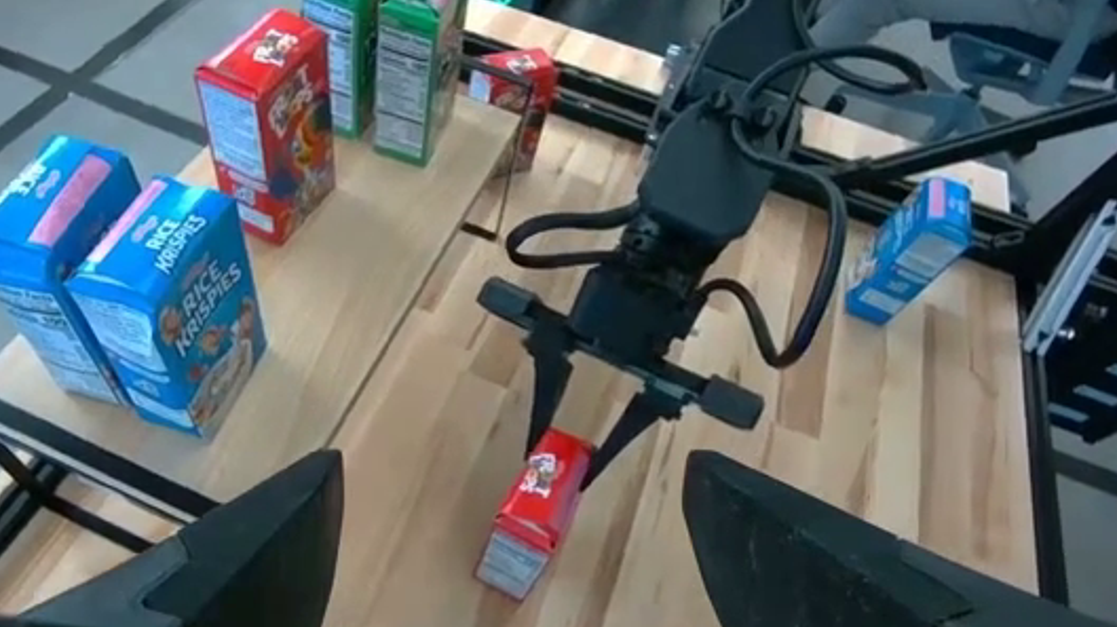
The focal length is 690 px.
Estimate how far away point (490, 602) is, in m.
0.492
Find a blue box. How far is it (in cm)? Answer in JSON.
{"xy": [923, 239], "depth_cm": 59.0}
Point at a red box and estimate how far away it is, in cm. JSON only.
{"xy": [267, 77], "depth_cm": 36.6}
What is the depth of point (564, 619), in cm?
49.1
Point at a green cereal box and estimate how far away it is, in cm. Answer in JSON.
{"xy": [410, 60], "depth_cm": 44.5}
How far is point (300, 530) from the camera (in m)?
0.083
